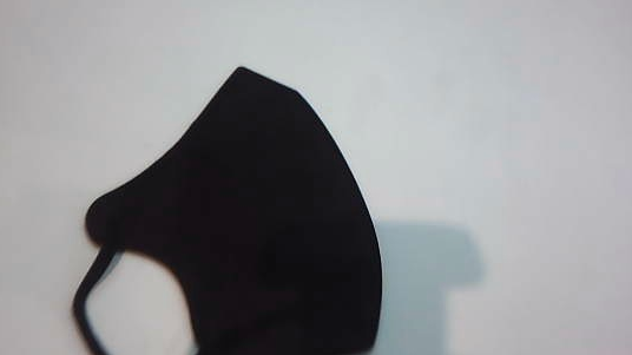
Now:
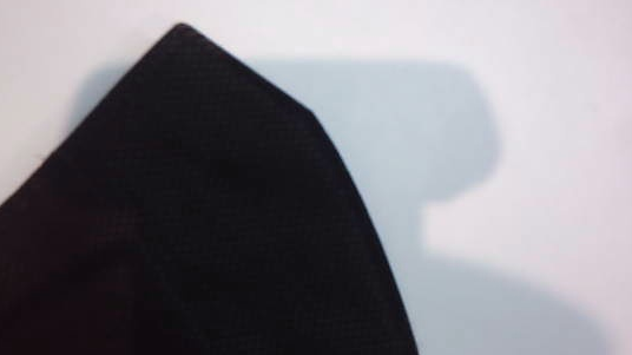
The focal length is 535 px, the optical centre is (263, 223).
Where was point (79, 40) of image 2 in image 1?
[196, 76]
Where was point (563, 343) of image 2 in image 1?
[416, 169]
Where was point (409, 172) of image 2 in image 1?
[338, 108]
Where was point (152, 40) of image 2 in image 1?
[225, 72]
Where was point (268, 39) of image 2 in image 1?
[272, 64]
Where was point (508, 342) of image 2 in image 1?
[391, 172]
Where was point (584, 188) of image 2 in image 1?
[415, 103]
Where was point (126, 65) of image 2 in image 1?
[215, 83]
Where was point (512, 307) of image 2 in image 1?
[390, 157]
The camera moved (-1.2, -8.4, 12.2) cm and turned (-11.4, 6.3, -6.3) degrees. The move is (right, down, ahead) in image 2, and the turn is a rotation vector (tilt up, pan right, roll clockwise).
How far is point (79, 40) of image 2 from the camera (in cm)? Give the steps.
In image 1: (196, 76)
Lens distortion: small
Corrected for the turn = (196, 76) rotated by (11.4, -6.3, 6.3) degrees = (152, -62)
Disparity in y = -62 - 40 = -102 px
Pixels from centre = -62 - 223 = -285 px
Depth = (focal length × move down - pixels from centre × move ahead) / disparity = (535 × (-8.4) - (-285) × 12.2) / (-102) = (-4494 - (-3477)) / (-102) = -1017 / (-102) = 10.0 cm
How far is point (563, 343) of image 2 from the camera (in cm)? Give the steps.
In image 1: (416, 169)
Lens distortion: small
Corrected for the turn = (416, 169) rotated by (11.4, -6.3, 6.3) degrees = (369, 75)
Disparity in y = 75 - 343 = -268 px
Pixels from centre = 75 - 223 = -148 px
Depth = (focal length × move down - pixels from centre × move ahead) / disparity = (535 × (-8.4) - (-148) × 12.2) / (-268) = (-4494 - (-1805.6)) / (-268) = -2688.4 / (-268) = 10.0 cm
